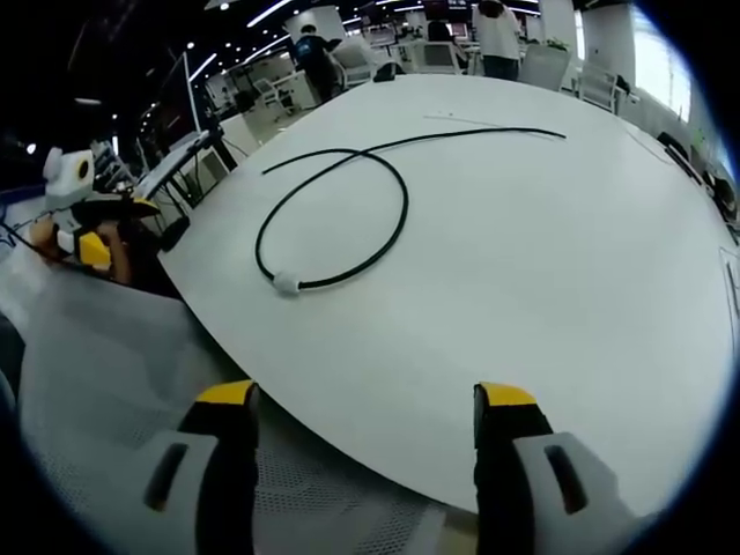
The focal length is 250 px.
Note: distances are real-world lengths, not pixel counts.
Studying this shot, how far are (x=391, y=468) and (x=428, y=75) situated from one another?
48.13 inches

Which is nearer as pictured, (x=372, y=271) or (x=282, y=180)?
(x=372, y=271)

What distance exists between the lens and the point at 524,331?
0.571 ft

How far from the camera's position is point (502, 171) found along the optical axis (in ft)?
0.954

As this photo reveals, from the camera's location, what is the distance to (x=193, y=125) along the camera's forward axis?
38.1 centimetres

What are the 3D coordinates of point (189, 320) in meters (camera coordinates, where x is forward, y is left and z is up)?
(0.285, 0.270, -0.062)

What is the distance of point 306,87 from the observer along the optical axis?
2951 millimetres

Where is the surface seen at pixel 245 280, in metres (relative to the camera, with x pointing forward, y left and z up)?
(0.290, 0.163, -0.002)

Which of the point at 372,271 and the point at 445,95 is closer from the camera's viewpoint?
the point at 372,271

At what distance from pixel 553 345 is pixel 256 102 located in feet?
19.991

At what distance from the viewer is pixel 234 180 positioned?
19.99 inches

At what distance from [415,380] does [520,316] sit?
0.353ft

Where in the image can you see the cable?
[405, 202]

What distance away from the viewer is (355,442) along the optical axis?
6.27 inches

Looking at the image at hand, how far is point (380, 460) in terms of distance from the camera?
147 mm

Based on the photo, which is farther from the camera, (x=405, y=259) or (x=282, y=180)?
(x=282, y=180)

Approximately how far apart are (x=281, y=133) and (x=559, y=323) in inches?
31.62

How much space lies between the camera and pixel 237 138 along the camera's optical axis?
156.1 centimetres
